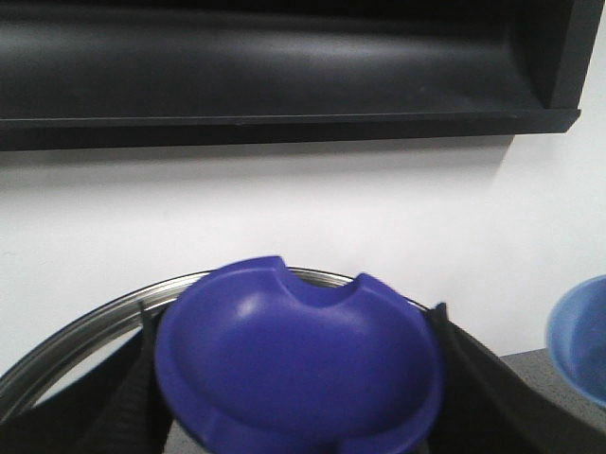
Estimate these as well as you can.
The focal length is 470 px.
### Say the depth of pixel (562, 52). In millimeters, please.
414

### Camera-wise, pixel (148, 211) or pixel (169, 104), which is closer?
pixel (169, 104)

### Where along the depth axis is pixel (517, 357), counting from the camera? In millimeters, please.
605

